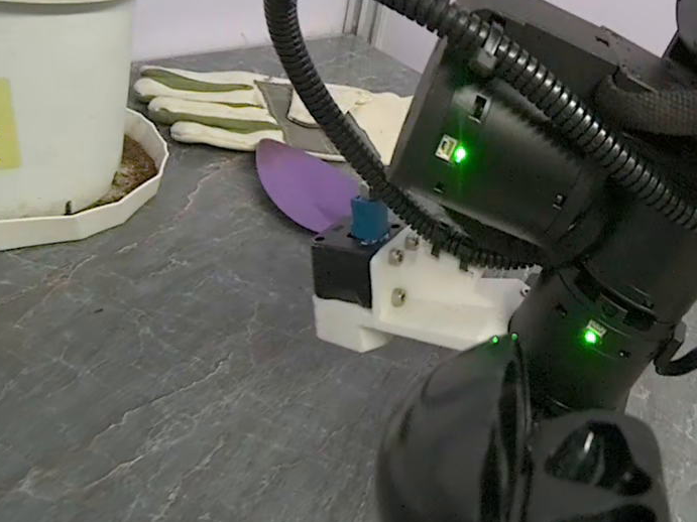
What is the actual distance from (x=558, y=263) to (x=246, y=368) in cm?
22.1

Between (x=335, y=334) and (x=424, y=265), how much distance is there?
50 mm

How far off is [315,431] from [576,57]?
24.4cm

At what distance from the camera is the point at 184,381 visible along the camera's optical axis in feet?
1.29

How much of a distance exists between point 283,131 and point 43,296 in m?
0.23

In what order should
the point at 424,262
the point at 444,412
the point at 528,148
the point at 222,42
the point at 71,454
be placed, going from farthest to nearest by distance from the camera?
1. the point at 222,42
2. the point at 71,454
3. the point at 424,262
4. the point at 528,148
5. the point at 444,412

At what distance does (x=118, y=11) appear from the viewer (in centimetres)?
42.1

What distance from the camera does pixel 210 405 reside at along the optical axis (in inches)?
15.03

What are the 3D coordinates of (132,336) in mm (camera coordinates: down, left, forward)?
(35, 102, 412)

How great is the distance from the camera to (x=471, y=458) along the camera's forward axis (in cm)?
8.3

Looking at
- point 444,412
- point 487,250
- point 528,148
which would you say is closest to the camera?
point 444,412

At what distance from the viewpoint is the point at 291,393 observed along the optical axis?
0.39 metres

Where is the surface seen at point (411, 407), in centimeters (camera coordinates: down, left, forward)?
(1.8, -0.9, 9.4)

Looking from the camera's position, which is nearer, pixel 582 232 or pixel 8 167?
pixel 582 232

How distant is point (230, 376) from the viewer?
15.63 inches

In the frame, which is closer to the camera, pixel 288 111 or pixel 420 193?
pixel 420 193

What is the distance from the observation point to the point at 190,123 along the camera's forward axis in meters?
0.57

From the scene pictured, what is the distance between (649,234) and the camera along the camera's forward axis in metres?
0.20

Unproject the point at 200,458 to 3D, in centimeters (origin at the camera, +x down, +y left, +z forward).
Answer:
(8.4, 6.1, 35.8)

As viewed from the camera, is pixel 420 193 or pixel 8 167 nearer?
pixel 420 193

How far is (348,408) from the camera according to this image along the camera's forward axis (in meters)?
0.39

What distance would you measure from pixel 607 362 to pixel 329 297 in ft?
0.40

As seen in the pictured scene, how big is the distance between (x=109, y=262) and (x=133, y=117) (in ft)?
0.45
